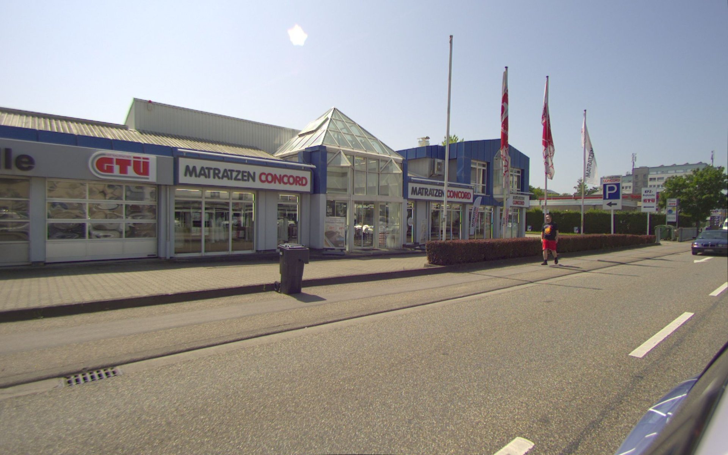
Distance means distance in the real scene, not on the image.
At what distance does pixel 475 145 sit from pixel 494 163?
2643 millimetres

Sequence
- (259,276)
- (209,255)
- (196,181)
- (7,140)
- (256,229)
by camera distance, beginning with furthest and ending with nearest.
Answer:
1. (256,229)
2. (209,255)
3. (196,181)
4. (7,140)
5. (259,276)

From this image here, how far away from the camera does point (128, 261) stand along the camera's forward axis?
40.7 ft

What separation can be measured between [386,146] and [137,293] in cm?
1528

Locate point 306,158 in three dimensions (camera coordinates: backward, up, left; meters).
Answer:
(-16.81, 2.79, 2.33)

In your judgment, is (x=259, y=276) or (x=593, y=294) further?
(x=259, y=276)

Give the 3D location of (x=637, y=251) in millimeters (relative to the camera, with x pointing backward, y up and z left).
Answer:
(-20220, -1474, -14969)

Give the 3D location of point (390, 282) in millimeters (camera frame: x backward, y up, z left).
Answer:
(-8989, -1354, -753)

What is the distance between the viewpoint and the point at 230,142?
19863 millimetres

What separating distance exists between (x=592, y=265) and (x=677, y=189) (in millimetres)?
42265

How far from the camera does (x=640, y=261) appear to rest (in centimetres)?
1561

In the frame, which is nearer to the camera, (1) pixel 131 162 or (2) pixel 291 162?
(1) pixel 131 162

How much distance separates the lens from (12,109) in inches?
555

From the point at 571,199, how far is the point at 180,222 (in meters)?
51.4

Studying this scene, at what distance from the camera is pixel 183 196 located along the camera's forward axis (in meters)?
14.8

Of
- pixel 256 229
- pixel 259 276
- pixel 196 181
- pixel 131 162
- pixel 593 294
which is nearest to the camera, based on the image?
pixel 593 294

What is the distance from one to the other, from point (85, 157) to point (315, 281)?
8385 mm

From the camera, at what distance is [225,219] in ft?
51.8

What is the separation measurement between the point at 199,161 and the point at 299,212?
4910mm

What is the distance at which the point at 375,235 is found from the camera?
1915 cm

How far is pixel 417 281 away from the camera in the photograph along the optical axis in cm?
919

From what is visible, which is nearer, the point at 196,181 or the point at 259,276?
the point at 259,276

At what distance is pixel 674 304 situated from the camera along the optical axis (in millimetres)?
7137
